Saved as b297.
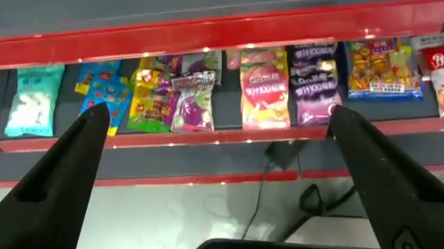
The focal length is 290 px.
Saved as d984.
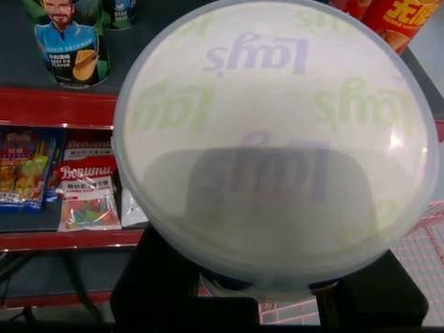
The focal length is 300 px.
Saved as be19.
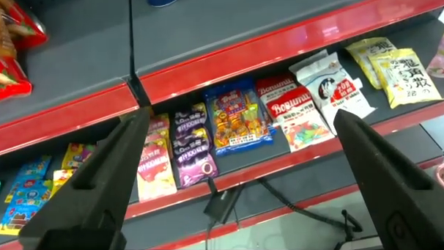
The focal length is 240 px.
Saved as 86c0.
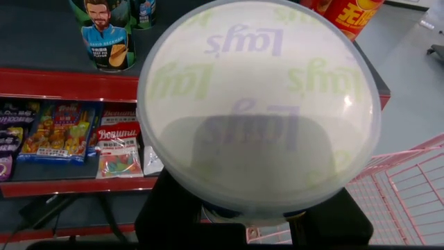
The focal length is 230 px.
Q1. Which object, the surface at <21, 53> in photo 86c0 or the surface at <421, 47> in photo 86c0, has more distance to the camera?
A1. The surface at <421, 47> in photo 86c0.

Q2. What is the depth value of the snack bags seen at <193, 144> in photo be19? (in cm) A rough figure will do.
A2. About 70 cm.

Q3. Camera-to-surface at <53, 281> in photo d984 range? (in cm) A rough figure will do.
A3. About 94 cm.

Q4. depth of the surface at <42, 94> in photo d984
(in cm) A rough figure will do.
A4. About 32 cm.

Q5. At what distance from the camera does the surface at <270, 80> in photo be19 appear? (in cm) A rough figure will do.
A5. About 77 cm.

